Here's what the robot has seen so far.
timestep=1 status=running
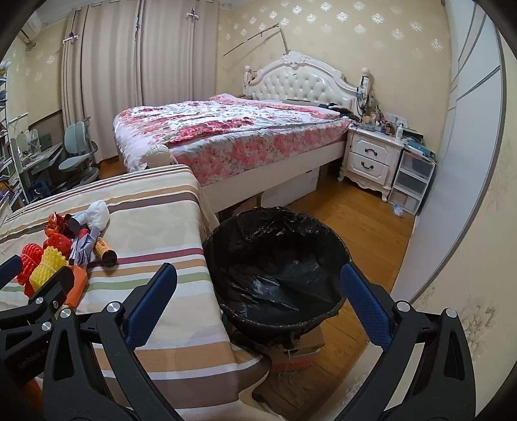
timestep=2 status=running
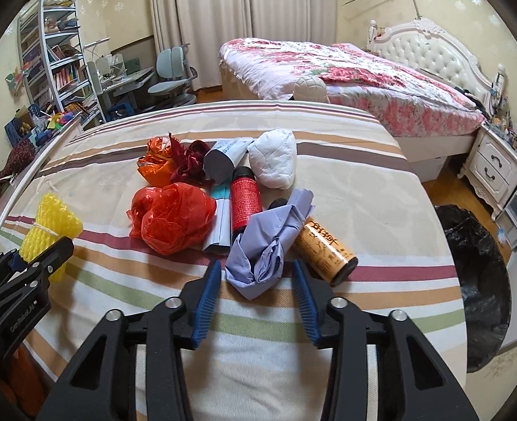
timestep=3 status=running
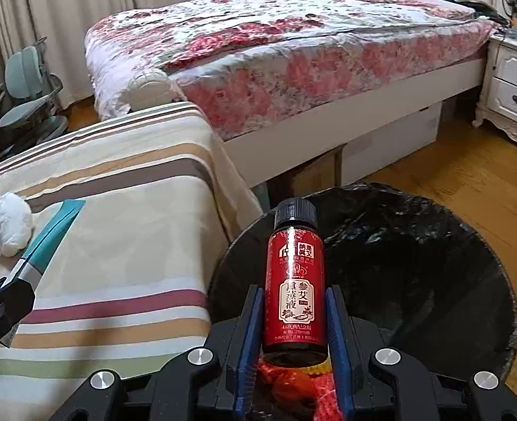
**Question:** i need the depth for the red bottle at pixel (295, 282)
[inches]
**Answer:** 4.4 in

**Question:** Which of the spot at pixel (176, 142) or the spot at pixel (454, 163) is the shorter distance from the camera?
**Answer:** the spot at pixel (176, 142)

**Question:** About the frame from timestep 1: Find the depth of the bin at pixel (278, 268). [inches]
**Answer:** 17.0 in

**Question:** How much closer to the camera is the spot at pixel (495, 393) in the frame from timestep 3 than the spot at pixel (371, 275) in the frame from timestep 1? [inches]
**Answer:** 34.6 in

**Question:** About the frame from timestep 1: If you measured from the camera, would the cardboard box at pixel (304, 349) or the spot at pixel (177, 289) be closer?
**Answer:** the spot at pixel (177, 289)

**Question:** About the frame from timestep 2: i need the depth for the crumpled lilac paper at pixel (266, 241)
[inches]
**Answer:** 4.5 in

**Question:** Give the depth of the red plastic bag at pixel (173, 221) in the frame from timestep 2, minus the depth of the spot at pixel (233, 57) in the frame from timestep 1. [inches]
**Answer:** -98.6 in

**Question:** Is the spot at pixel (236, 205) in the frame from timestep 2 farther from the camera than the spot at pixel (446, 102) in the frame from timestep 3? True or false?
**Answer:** false

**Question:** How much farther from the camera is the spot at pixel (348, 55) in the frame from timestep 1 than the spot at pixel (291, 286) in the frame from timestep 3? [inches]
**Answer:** 56.2 in

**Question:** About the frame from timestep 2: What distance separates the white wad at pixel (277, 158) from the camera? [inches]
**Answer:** 6.3 in

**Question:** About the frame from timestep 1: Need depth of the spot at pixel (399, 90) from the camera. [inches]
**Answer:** 53.0 in

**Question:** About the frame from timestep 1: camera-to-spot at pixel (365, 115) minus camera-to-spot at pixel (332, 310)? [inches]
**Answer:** 56.5 in

